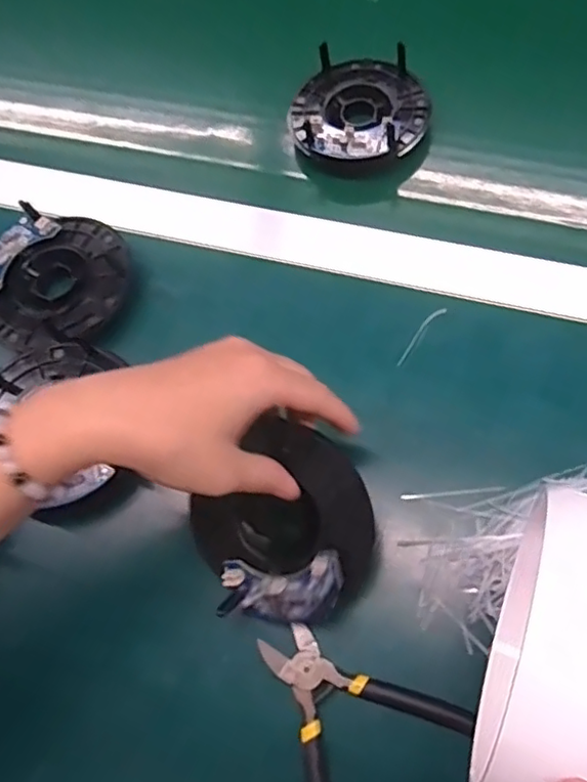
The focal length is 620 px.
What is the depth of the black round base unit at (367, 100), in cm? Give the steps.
Edges: (287, 111), (431, 111)
Real span ≈ 10.7 cm
Apparent span = 431 - 287 = 144 px
Depth = focal length × real span / apparent span = 620 × 10.7 / 144 = 46.1 cm
